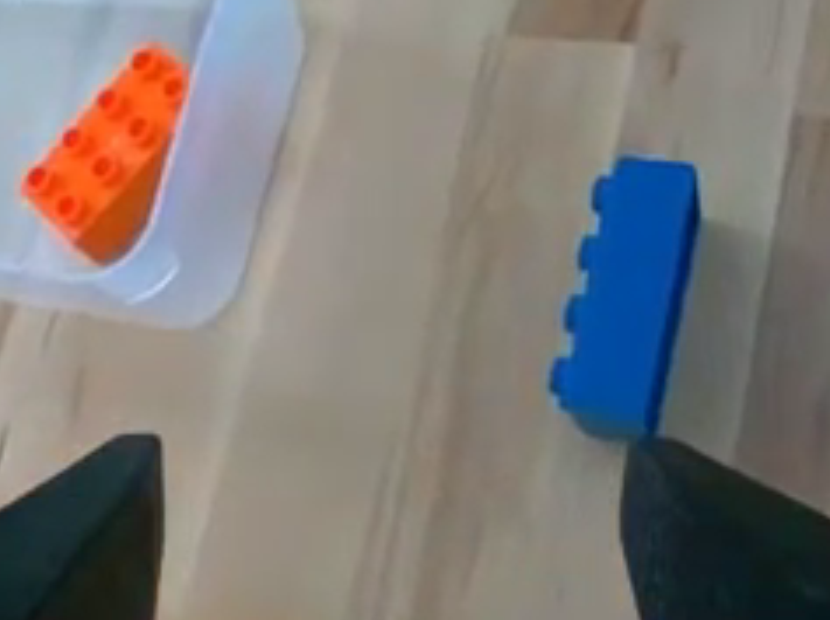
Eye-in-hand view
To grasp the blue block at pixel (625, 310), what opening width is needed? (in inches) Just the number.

0.9

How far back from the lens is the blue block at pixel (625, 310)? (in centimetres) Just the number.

26.8

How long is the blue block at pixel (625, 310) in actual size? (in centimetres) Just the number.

6.8

